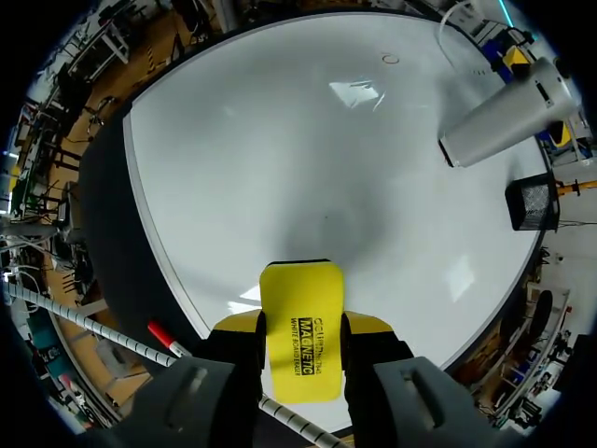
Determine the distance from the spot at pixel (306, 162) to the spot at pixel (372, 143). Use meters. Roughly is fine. 0.07m.
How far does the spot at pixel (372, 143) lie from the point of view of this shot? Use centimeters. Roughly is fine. 18cm.
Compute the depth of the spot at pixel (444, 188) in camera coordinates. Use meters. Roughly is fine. 0.18m.
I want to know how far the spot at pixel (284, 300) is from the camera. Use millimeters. 101mm.
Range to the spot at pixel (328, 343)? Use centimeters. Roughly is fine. 10cm.
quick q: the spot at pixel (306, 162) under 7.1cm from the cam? No.
